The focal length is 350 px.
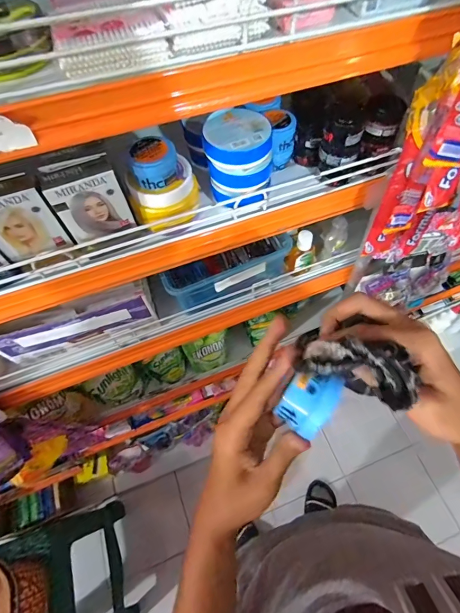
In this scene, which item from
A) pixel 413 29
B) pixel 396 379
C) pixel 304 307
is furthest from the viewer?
pixel 304 307

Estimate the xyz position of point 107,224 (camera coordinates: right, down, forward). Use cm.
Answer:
(-13.4, -9.1, 38.4)

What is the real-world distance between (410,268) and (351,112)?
1.065ft

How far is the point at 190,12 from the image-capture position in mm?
244

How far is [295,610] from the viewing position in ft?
0.976

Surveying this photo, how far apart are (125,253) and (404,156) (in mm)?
358

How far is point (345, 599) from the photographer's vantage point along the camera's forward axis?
28.1cm

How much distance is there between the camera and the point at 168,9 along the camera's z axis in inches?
9.45

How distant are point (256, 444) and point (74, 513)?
119.6 centimetres

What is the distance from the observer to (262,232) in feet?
1.572

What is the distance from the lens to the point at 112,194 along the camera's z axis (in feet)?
1.165

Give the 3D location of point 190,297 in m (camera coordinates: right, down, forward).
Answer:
(-0.060, -0.016, 0.545)

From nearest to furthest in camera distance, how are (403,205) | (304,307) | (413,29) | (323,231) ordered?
(413,29) < (403,205) < (323,231) < (304,307)

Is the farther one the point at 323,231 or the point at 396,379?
the point at 323,231

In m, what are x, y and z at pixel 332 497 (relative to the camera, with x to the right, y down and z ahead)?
(0.372, 0.682, 1.273)

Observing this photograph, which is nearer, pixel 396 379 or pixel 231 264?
pixel 396 379

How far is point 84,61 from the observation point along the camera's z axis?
244 millimetres

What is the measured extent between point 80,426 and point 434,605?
0.743 m

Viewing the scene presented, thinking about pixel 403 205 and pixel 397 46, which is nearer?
pixel 397 46

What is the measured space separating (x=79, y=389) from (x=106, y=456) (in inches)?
23.09

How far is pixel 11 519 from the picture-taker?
1.180 metres

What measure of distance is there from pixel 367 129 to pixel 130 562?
141.4 centimetres

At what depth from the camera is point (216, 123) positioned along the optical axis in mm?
375
